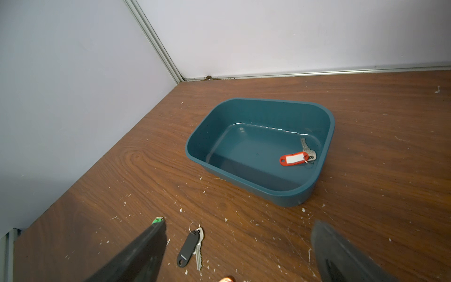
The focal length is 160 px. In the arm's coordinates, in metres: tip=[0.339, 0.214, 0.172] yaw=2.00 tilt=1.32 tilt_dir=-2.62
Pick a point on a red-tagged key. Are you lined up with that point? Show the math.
Red-tagged key: at (289, 160)
Spot straight below the gripper: (278, 281)
Offset right in the image ~ 0.054 m
Offset up in the image ~ 0.152 m
Image right, in the arm's axes = (cos(yaw), sin(yaw)) = (cos(2.00), sin(2.00)) = (-0.416, 0.909)
Image up, in the arm's axes = (-sin(yaw), cos(yaw)) = (-0.909, -0.416)
Move = offset right * image right + offset up * image up = 0.054 * (-0.416, 0.909) + 0.152 * (-0.909, -0.416) = (-0.161, -0.014) m
Goal = tip + move = (0.339, 0.214) + (-0.161, -0.014) = (0.178, 0.200) m
Distance to move = sqrt((-0.161)**2 + (-0.014)**2) = 0.162 m
Lined up (within 0.02 m)? 0.162 >= 0.02, so no
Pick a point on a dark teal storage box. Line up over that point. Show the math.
Dark teal storage box: at (249, 131)
Spot straight below the gripper: (278, 281)
Offset right in the image ~ -0.009 m
Offset up in the image ~ 0.253 m
Image right, in the arm's axes = (cos(yaw), sin(yaw)) = (cos(2.00), sin(2.00)) = (-0.416, 0.909)
Image up, in the arm's axes = (-sin(yaw), cos(yaw)) = (-0.909, -0.416)
Move = offset right * image right + offset up * image up = -0.009 * (-0.416, 0.909) + 0.253 * (-0.909, -0.416) = (-0.226, -0.113) m
Goal = tip + move = (0.339, 0.214) + (-0.226, -0.113) = (0.113, 0.101) m
Distance to move = sqrt((-0.226)**2 + (-0.113)**2) = 0.253 m
Lined up before the move (within 0.02 m)? 0.253 >= 0.02, so no
